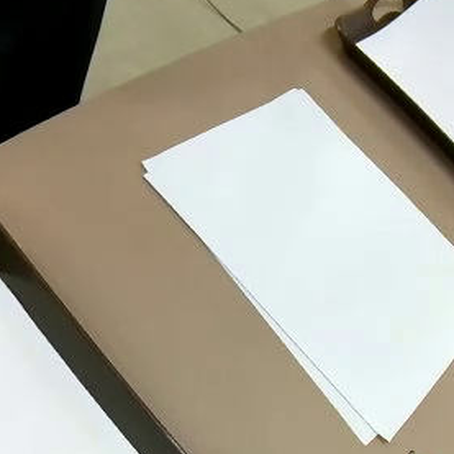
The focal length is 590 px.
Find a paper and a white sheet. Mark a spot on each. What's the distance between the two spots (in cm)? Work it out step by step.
Paper: pixel (448, 51), depth ≈ 64.1 cm
White sheet: pixel (322, 240), depth ≈ 51.0 cm
Difference across the image ≈ 31.8 cm
Depth difference = 64.1 - 51.0 = 13.1 cm
Total distance = √(difference across the image² + depth difference²) = √(31.8² + 13.1²) = 34.4 cm
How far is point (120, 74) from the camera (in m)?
1.705
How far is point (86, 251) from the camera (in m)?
0.442
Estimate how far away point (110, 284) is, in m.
0.437
